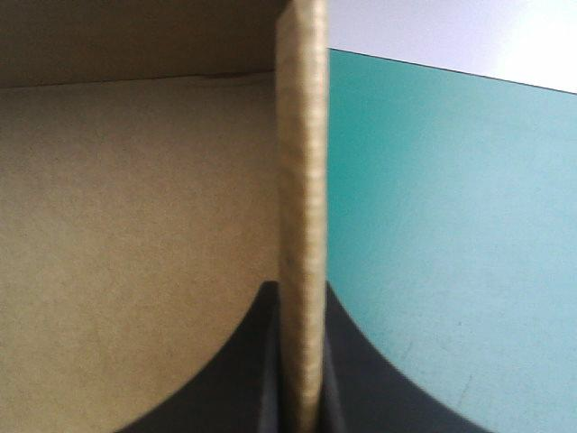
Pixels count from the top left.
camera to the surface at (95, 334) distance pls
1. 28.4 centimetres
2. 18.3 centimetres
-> 2
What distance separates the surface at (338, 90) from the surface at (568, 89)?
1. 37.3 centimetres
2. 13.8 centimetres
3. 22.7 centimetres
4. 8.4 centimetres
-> 3
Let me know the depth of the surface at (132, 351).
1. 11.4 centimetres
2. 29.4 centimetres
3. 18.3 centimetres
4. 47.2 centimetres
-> 3
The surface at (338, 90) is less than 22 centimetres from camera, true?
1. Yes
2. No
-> 2
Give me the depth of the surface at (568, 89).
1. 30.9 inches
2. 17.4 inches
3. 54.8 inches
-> 2
